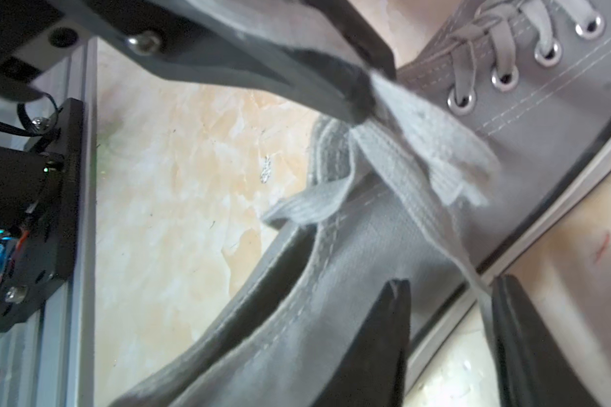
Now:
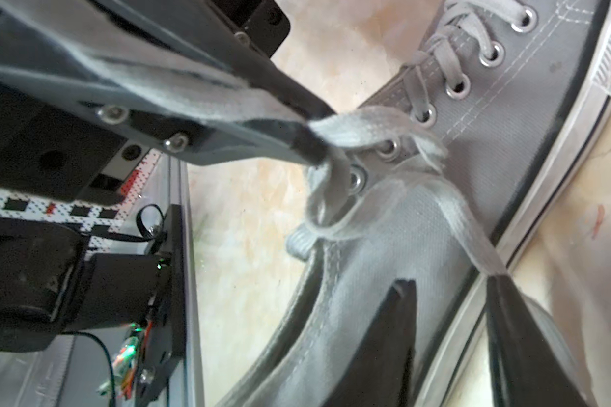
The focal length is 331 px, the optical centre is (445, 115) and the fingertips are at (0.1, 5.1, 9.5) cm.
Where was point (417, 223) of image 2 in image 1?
[431, 218]
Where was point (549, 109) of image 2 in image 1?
[593, 128]
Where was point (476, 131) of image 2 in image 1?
[514, 132]
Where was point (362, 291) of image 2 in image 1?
[355, 280]
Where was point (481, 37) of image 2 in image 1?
[544, 29]
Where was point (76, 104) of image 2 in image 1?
out of view
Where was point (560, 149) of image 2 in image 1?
[591, 171]
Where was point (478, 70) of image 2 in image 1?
[529, 65]
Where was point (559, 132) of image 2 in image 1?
[595, 154]
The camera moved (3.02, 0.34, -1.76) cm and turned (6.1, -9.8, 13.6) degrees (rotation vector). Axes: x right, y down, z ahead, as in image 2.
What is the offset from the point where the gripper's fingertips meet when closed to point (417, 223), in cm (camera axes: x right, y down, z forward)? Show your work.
In image 1: (431, 218)
Lens distortion: small
Without the rotation = (431, 218) rotated by (-6.1, 9.8, -13.6) degrees = (518, 253)
Shift in x = 518 - 417 = 101 px
Pixels from centre = 518 - 445 = 73 px
Depth = (focal length · move right - pixels from centre · move ahead) / shift = (331 · 3.02 - 73 · (-1.76)) / 101 = (999.62 - (-128.48)) / 101 = 1128.1 / 101 = 11.2 cm
Right of the camera ≈ -0.9 cm
Down from the camera ≈ 3.4 cm
From the fingertips = (right, down, depth) - fingertips = (-0.9, 3.4, 11.2) - (0.1, 5.1, 9.5) = (-1.0, -1.7, 1.7) cm
If I closed now, would that point be between the fingertips? no
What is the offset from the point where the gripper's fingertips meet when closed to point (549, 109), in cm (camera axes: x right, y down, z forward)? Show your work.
In image 1: (593, 128)
Lens distortion: small
Without the rotation = (593, 128) rotated by (-6.1, 9.8, -13.6) degrees = (671, 120)
Shift in x = 671 - 549 = 122 px
Pixels from centre = 671 - 445 = 226 px
Depth = (focal length · move right - pixels from centre · move ahead) / shift = (331 · 3.02 - 226 · (-1.76)) / 122 = (999.62 - (-397.76)) / 122 = 1397.38 / 122 = 11.5 cm
Right of the camera = (x - centre x) · depth / focal length = (549 - 445) · 11.5 / 331 = 3.6 cm
Down from the camera = (y - centre y) · depth / focal length = (109 - 115) · 11.5 / 331 = -0.2 cm
From the fingertips = (right, down, depth) - fingertips = (3.6, -0.2, 11.5) - (0.1, 5.1, 9.5) = (3.5, -5.3, 2.0) cm
If I closed now, would that point be between the fingertips? no
